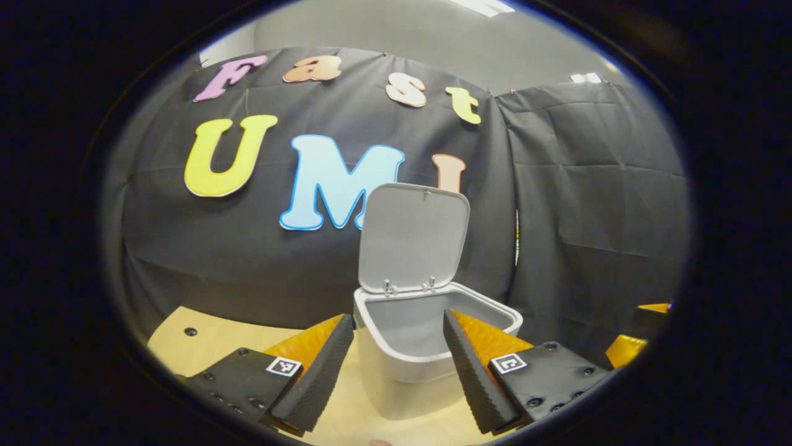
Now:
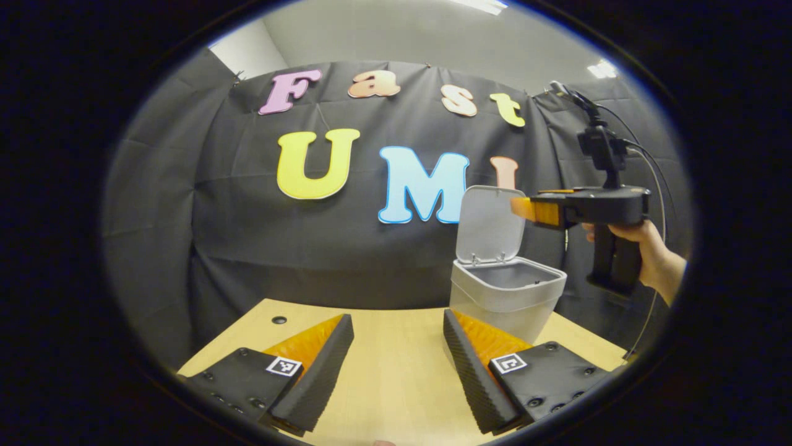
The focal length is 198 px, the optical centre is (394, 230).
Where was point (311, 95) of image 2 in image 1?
[247, 80]
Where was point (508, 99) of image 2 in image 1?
[467, 94]
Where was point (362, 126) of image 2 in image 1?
[283, 112]
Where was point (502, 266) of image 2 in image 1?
[430, 295]
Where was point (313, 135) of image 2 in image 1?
[229, 122]
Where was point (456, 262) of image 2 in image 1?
[360, 292]
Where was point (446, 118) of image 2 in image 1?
[386, 106]
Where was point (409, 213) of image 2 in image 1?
[320, 217]
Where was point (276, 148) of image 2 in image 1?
[192, 137]
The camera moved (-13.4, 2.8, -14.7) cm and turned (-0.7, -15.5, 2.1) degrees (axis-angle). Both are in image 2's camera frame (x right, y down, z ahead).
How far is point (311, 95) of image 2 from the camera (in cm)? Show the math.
Same point in image 1: (247, 80)
Lens distortion: too large to triangulate
Depth by eye: about 73.4 cm
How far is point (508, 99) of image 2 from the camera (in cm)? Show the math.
Same point in image 1: (467, 94)
Lens distortion: too large to triangulate
Depth by eye: about 86.6 cm
